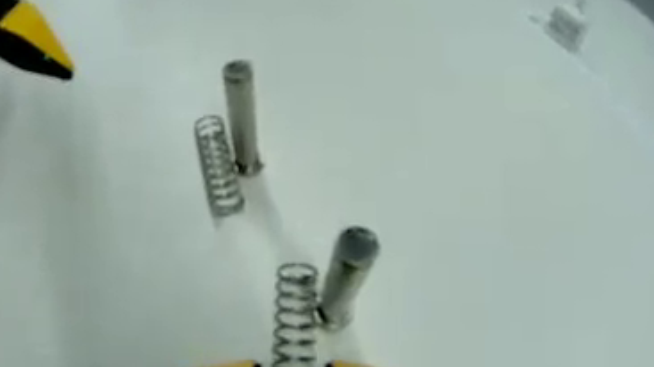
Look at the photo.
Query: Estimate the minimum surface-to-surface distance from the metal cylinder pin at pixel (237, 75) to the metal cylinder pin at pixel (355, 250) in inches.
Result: 2.8
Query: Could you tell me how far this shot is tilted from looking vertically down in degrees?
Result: 37
